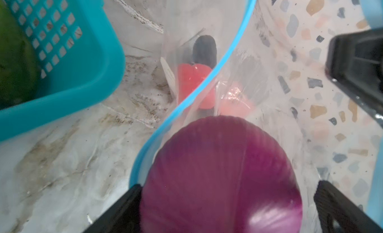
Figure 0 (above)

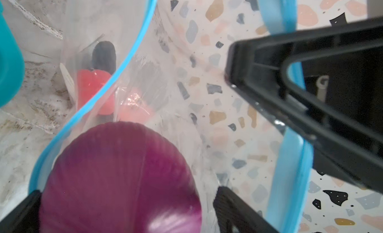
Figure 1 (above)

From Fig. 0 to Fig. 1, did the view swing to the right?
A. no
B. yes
B
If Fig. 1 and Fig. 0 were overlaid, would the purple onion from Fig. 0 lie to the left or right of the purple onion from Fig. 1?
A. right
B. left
A
